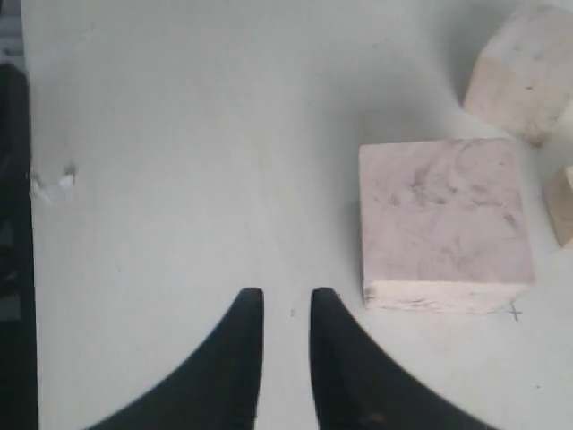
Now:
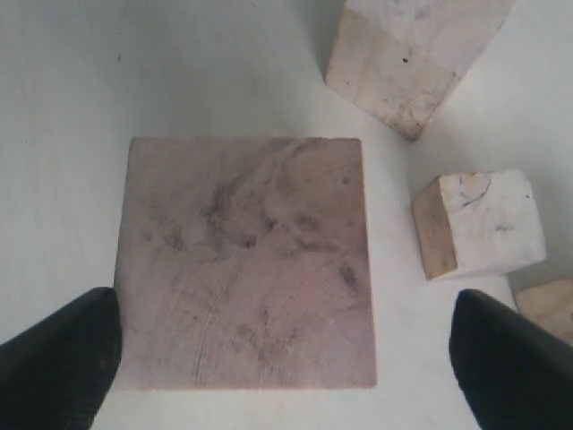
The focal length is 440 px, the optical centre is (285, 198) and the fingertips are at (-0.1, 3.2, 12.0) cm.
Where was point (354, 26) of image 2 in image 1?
[486, 68]
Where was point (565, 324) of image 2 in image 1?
out of view
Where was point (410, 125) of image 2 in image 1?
[535, 134]
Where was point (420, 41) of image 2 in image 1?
[539, 75]
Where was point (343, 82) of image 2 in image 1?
[478, 107]
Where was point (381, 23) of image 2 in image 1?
[508, 65]
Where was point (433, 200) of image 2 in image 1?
[561, 185]
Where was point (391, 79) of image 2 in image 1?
[518, 102]
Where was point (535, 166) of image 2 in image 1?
out of view
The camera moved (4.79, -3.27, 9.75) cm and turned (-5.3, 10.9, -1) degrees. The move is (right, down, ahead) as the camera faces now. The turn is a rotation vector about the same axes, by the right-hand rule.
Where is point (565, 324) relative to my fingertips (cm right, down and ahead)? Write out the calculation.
Match in image 1: out of view, so can't triangulate
Depth by eye ≈ 19.3 cm
Right of the camera ≈ 12.1 cm
Down from the camera ≈ 5.5 cm
From the fingertips = (right, down, depth) − fingertips = (12.1, 5.5, 19.3) − (-0.1, 3.2, 12.0) = (12.2, 2.3, 7.3) cm
Would closing now pinch that exact spot? no
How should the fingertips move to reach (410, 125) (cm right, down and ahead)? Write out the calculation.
Match in image 1: (535, 134)
Lens distortion: small, but the shift is too small to rely on once the turn is undone
Depth by eye ≈ 23.1 cm
Right of the camera = (x − centre x) × depth ÷ focal length = (410 − 285) × 23.1 ÷ 440 = 6.6 cm
Down from the camera = (y − centre y) × depth ÷ focal length = (125 − 198) × 23.1 ÷ 440 = -3.8 cm
From the fingertips = (right, down, depth) − fingertips = (6.6, -3.8, 23.1) − (-0.1, 3.2, 12.0) = (6.7, -7.0, 11.1) cm
Would closing now pinch that exact spot? no
